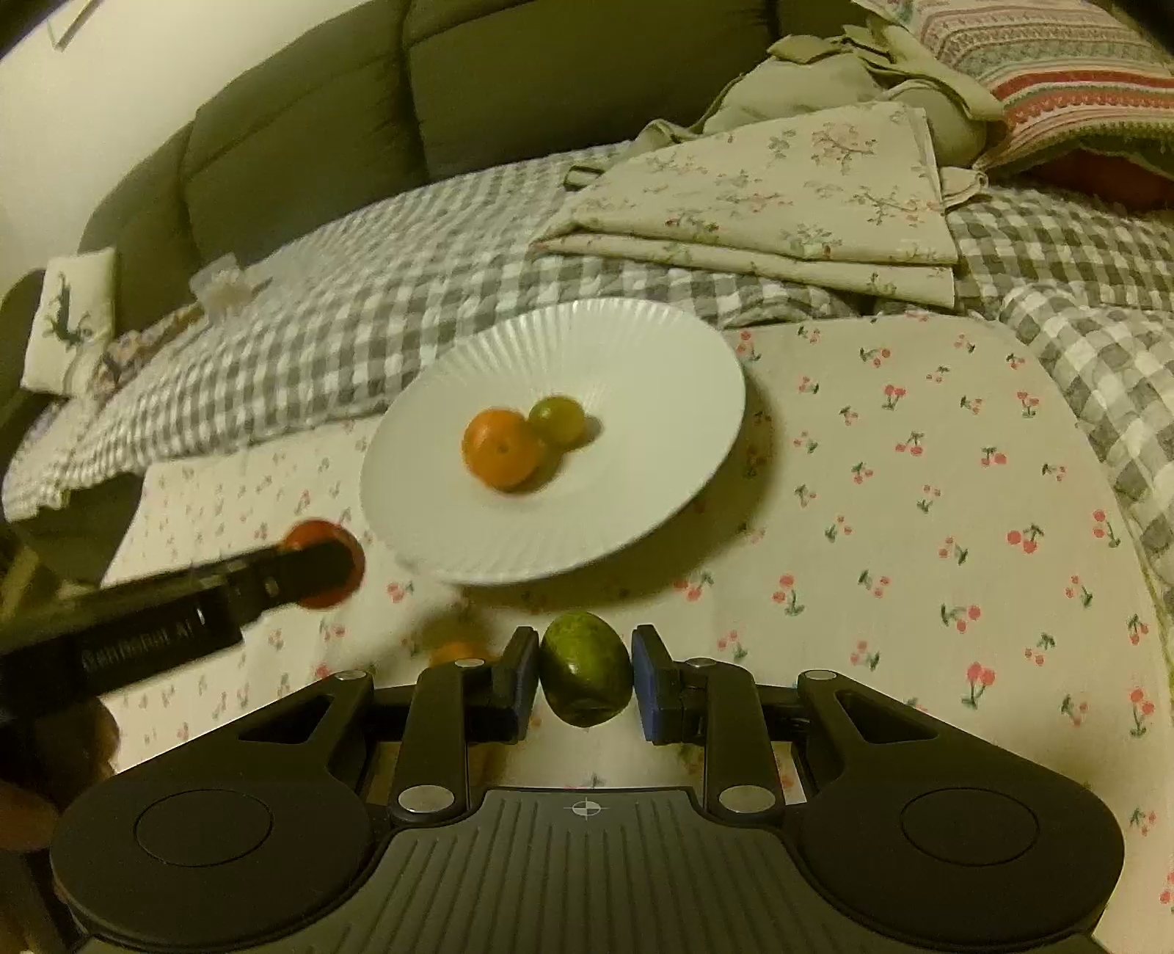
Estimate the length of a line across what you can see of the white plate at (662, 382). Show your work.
Physical size ~ 20.5 cm
Edge pixels: (370, 526), (733, 353)
Apparent size = sqrt((733 - 370)**2 + (526 - 353)**2) = 402 px
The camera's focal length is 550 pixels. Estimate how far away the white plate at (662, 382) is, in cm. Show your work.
Distance from the camera = focal length * physical size / apparent size = 550 * 20.5 / 402 = 28.0 cm
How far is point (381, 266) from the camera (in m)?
0.450
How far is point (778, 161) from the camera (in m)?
0.379
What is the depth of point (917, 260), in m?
0.276
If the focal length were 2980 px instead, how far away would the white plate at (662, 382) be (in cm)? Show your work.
Distance from the camera = focal length * physical size / apparent size = 2980 * 20.5 / 402 = 152.0 cm
